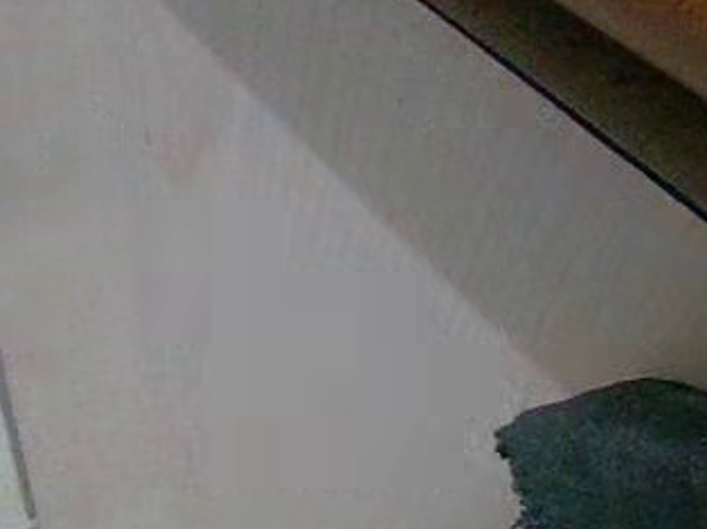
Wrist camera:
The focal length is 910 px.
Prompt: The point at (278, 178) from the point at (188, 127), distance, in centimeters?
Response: Roughly 3.8 centimeters.

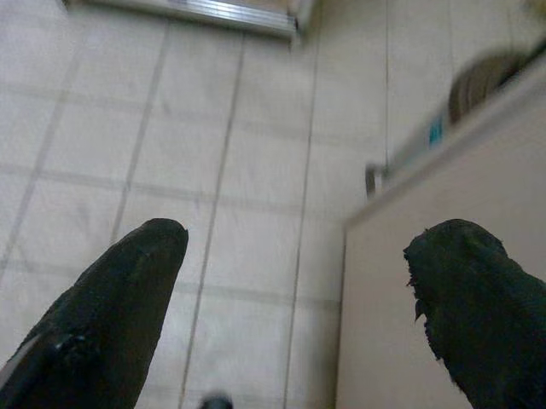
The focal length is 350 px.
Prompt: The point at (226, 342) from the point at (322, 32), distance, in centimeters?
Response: Roughly 84.1 centimeters.

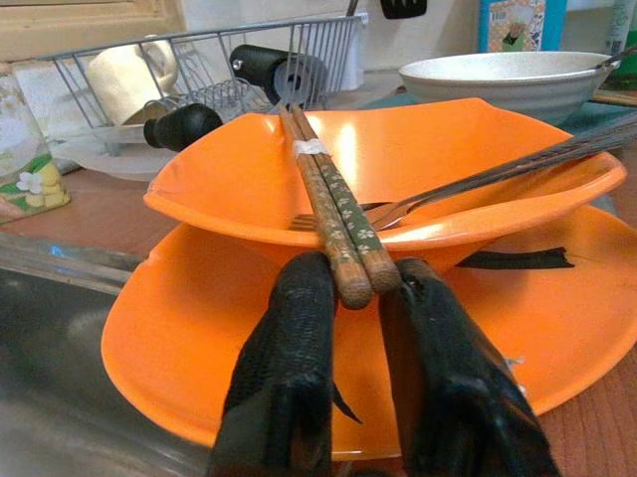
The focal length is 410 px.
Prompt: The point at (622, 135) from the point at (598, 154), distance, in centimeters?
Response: Roughly 1.2 centimeters.

